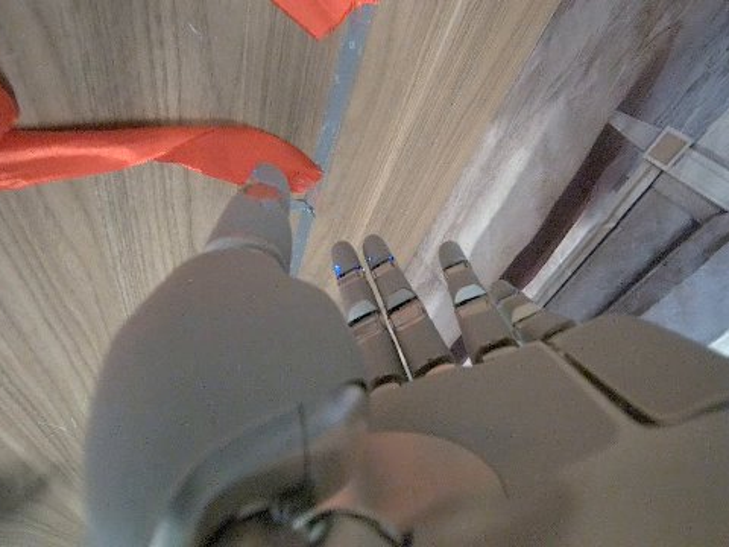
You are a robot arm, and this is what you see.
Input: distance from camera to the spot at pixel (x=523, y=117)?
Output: approx. 0.408 metres
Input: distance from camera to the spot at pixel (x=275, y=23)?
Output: approx. 0.200 metres
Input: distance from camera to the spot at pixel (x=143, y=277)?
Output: approx. 0.265 metres
